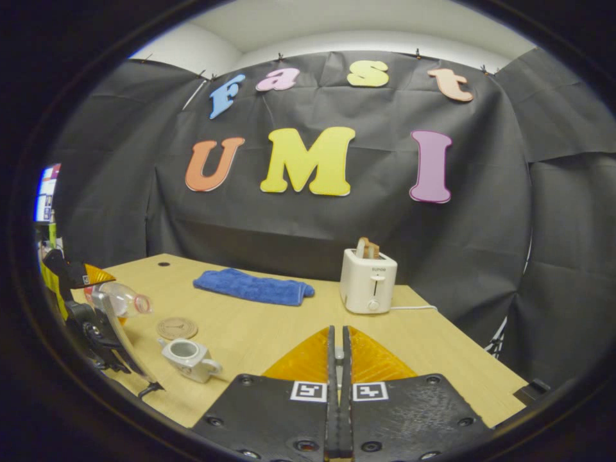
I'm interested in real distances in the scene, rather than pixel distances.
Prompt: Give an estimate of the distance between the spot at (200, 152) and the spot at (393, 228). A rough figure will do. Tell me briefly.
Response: approx 99 centimetres

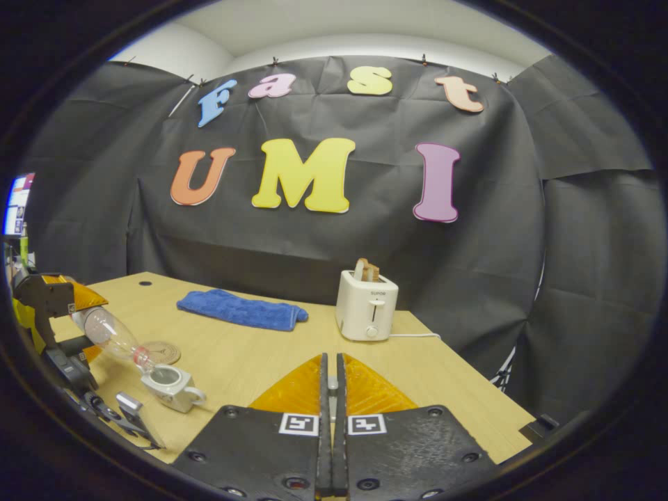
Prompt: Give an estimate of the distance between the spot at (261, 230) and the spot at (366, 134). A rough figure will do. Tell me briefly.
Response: approx 55 centimetres

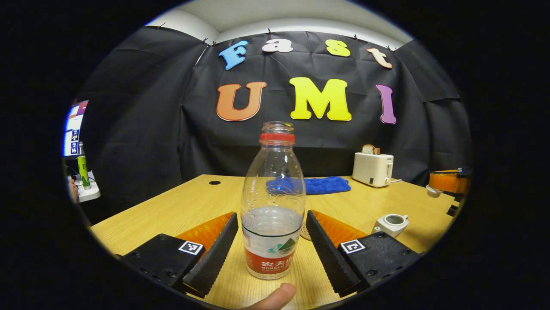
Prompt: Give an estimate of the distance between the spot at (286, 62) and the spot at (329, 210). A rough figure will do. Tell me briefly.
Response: approx 90 centimetres

